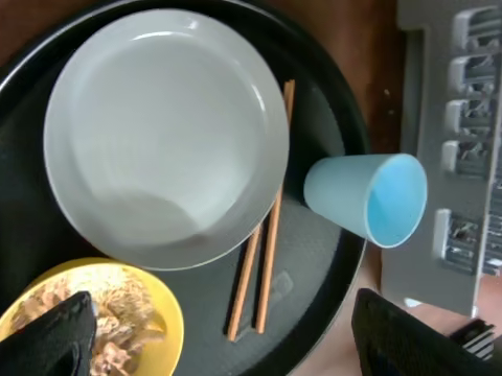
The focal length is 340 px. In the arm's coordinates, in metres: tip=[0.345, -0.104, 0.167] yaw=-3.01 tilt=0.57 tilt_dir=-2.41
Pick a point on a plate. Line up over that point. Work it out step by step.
Plate: pixel (166, 128)
Where the gripper would land: (113, 203)
Gap right in the picture ~ 0.042 m
Gap up in the picture ~ 0.055 m
Picture right, in the arm's axes = (cos(yaw), sin(yaw)) = (cos(-3.01), sin(-3.01)) = (-0.991, -0.131)
Picture up, in the arm's axes = (-sin(yaw), cos(yaw)) = (0.131, -0.991)
Move = gap right * picture right + gap up * picture up = 0.042 * (-0.991, -0.131) + 0.055 * (0.131, -0.991) = (-0.034, -0.060) m
Goal = tip + move = (0.345, -0.104) + (-0.034, -0.060) = (0.311, -0.164) m
Distance to move = sqrt((-0.034)**2 + (-0.060)**2) = 0.069 m
Already lined up (within 0.02 m)? 0.069 >= 0.02, so no
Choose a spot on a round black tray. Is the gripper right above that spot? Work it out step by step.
Round black tray: pixel (8, 236)
Where the gripper would land: (113, 203)
Gap right in the picture ~ -0.067 m
Gap up in the picture ~ -0.017 m
Picture right, in the arm's axes = (cos(yaw), sin(yaw)) = (cos(-3.01), sin(-3.01)) = (-0.991, -0.131)
Picture up, in the arm's axes = (-sin(yaw), cos(yaw)) = (0.131, -0.991)
Move = gap right * picture right + gap up * picture up = -0.067 * (-0.991, -0.131) + (-0.017) * (0.131, -0.991) = (0.064, 0.026) m
Goal = tip + move = (0.345, -0.104) + (0.064, 0.026) = (0.409, -0.078) m
Distance to move = sqrt(0.064**2 + 0.026**2) = 0.069 m
Lined up (within 0.02 m)? 0.069 >= 0.02, so no
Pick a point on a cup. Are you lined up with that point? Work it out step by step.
Cup: pixel (366, 189)
Where the gripper would land: (113, 203)
Gap right in the picture ~ 0.172 m
Gap up in the picture ~ 0.012 m
Picture right, in the arm's axes = (cos(yaw), sin(yaw)) = (cos(-3.01), sin(-3.01)) = (-0.991, -0.131)
Picture up, in the arm's axes = (-sin(yaw), cos(yaw)) = (0.131, -0.991)
Move = gap right * picture right + gap up * picture up = 0.172 * (-0.991, -0.131) + 0.012 * (0.131, -0.991) = (-0.169, -0.034) m
Goal = tip + move = (0.345, -0.104) + (-0.169, -0.034) = (0.176, -0.138) m
Distance to move = sqrt((-0.169)**2 + (-0.034)**2) = 0.172 m
Lined up (within 0.02 m)? 0.172 >= 0.02, so no
